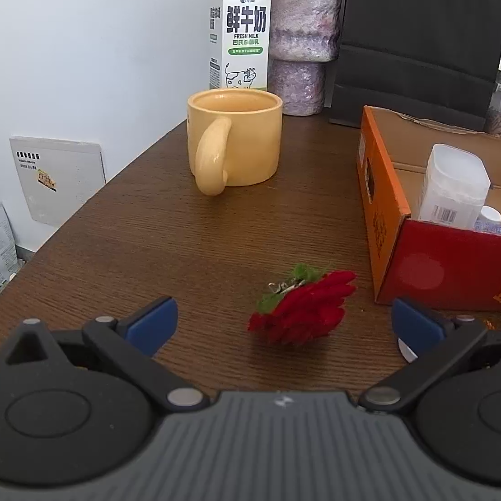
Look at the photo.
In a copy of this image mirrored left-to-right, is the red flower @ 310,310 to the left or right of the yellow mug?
Left.

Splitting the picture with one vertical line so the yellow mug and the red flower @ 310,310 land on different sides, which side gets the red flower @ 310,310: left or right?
Right.

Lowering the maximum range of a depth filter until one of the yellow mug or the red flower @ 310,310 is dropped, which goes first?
The yellow mug.

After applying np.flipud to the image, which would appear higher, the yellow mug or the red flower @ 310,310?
The red flower.

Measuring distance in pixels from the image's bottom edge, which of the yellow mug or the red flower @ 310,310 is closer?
The red flower.

